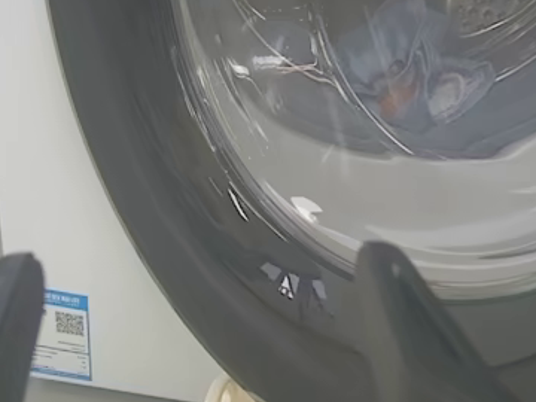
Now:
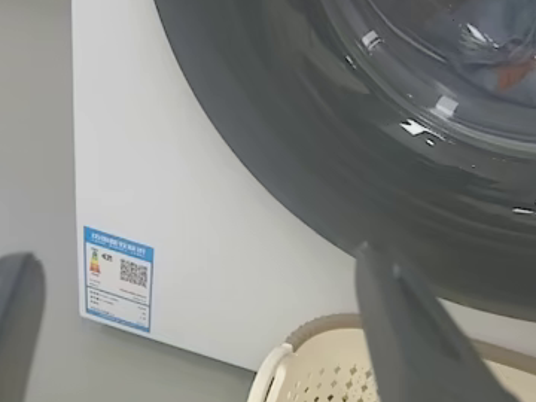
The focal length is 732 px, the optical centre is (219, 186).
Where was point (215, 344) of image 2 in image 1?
[156, 383]
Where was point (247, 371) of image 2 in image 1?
out of view
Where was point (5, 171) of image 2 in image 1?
out of view
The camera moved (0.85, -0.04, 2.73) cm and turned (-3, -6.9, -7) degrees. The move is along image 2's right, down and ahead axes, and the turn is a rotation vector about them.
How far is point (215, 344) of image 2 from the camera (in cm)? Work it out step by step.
In image 1: (156, 383)
Lens distortion: small
With the camera's turn undone = (156, 383) rotated by (3, 6.9, 7) degrees = (224, 338)
Parallax in x = 224 − 215 = 9 px, too small to triangulate
Depth ≈ 70.8 cm
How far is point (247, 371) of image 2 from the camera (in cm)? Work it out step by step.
In image 1: out of view, so can't triangulate
Depth ≈ 71.3 cm
